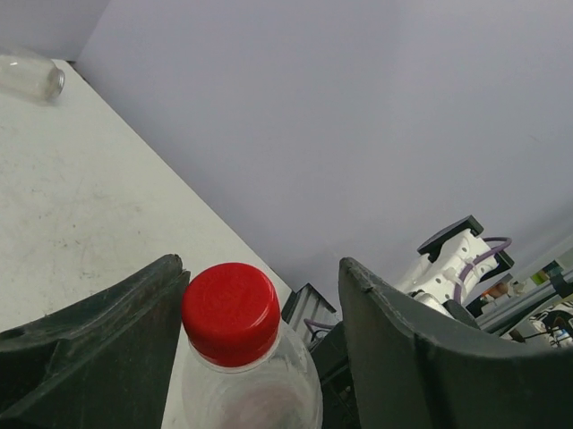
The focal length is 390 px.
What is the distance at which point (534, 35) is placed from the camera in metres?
0.67

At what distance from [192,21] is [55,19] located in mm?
261

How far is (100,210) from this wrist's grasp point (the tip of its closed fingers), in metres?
0.53

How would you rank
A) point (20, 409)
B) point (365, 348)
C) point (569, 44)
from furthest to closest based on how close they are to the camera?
point (569, 44), point (365, 348), point (20, 409)

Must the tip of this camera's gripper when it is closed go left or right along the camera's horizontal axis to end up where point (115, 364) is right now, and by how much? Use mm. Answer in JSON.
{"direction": "left", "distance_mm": 28}

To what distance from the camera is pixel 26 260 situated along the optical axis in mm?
454

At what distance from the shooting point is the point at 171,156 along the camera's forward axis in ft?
2.89

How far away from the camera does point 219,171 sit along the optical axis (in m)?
0.86

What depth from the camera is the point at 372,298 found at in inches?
3.96

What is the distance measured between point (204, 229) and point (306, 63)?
38.1cm

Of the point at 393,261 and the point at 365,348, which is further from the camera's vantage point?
the point at 393,261

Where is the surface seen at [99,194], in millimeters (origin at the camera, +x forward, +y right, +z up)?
(621, -305, 33)

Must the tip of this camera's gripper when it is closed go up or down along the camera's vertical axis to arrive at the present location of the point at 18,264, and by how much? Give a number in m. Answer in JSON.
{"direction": "down", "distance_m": 0.040}

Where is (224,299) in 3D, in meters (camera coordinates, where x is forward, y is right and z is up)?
(0.118, -0.019, -0.026)

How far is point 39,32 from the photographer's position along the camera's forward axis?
72.3cm

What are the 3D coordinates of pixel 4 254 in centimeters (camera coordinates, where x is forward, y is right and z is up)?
(44.1, -33.2, -4.7)

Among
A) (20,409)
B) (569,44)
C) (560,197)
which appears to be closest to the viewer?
(20,409)

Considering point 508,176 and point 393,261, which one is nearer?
point 508,176

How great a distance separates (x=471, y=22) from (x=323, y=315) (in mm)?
629

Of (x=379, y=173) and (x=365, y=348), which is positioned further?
(x=379, y=173)

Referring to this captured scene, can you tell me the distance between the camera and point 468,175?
758 mm

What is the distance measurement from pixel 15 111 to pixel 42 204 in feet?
0.65

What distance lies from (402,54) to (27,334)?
2.509 feet

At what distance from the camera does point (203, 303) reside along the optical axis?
0.384 ft

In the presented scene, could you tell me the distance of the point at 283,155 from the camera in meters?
0.82

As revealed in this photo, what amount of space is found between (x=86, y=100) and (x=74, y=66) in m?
0.17

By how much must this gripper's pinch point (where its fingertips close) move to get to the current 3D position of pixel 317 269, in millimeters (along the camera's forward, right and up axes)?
(730, 80, -106)
